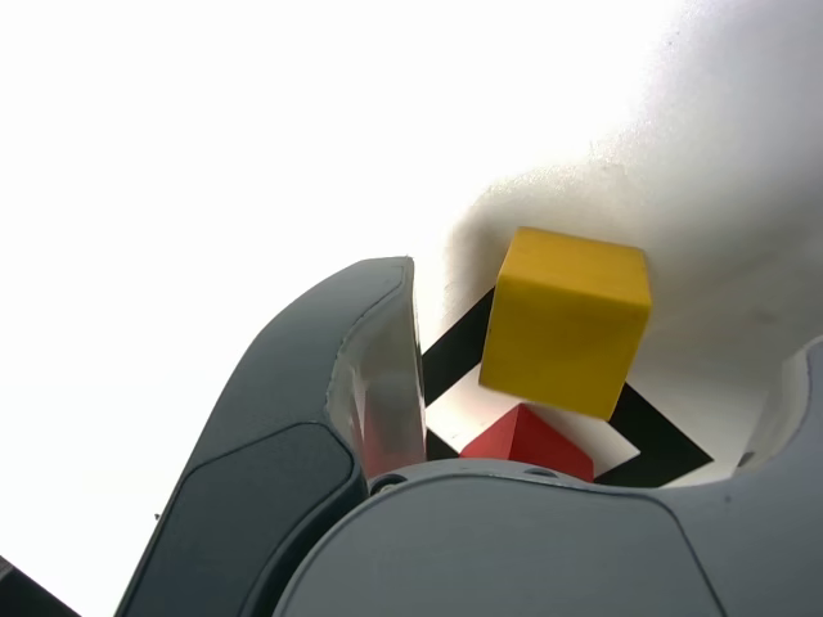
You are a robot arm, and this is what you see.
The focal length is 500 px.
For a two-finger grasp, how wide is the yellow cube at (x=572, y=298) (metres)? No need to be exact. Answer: ~0.04 metres
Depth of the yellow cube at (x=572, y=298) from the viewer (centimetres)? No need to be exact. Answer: ~13 centimetres
